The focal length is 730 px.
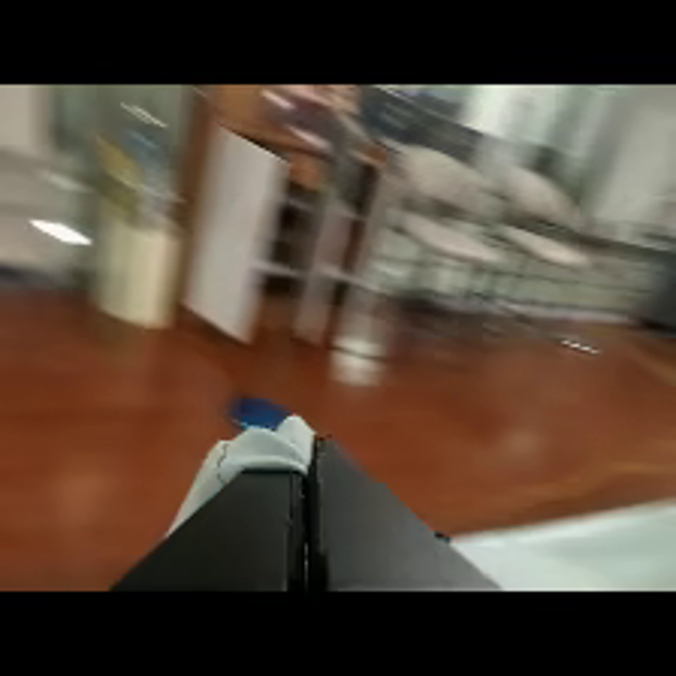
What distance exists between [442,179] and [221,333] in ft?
3.787

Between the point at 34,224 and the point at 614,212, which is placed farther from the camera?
the point at 614,212

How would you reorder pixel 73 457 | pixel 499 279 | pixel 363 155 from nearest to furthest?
1. pixel 73 457
2. pixel 363 155
3. pixel 499 279

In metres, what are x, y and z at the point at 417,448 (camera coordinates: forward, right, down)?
(2.069, 0.293, 0.281)

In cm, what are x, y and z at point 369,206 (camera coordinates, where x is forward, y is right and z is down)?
(275.8, 20.7, -54.5)

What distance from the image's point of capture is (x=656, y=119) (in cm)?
341.8

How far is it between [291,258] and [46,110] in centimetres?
97.1

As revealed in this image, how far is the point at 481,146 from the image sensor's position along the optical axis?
2.945 m

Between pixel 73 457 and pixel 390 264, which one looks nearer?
pixel 73 457

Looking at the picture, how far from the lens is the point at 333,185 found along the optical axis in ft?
8.288

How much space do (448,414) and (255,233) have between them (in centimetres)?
84.1

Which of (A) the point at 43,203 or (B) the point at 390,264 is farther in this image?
(B) the point at 390,264

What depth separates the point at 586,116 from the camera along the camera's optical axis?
3199mm

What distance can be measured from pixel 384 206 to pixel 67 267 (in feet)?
3.903

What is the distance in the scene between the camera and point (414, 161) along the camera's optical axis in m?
2.779

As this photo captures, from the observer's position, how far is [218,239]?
2.309 meters

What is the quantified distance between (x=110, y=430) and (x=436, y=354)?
57.26 inches

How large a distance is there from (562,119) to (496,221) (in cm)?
51.4

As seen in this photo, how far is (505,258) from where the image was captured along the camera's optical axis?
3.347 m

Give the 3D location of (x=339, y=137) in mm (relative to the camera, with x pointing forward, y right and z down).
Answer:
(2466, 83, -724)

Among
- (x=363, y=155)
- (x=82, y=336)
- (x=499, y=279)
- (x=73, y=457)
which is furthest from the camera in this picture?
(x=499, y=279)

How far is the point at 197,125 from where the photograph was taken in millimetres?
2220

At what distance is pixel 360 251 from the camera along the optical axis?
2.817 meters
